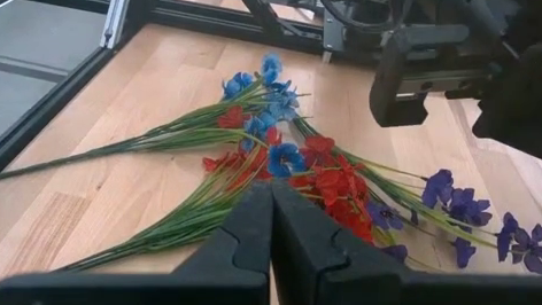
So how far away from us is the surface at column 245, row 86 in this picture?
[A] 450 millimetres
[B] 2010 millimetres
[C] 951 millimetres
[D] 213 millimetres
A
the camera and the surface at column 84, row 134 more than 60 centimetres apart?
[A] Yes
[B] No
B
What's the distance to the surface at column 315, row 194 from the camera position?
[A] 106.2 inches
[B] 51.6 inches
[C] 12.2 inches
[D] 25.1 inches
C
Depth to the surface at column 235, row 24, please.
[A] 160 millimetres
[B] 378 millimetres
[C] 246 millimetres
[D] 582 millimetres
D
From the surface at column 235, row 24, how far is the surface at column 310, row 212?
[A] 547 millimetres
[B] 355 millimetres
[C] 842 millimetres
A
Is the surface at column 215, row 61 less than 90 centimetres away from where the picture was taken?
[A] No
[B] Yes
B
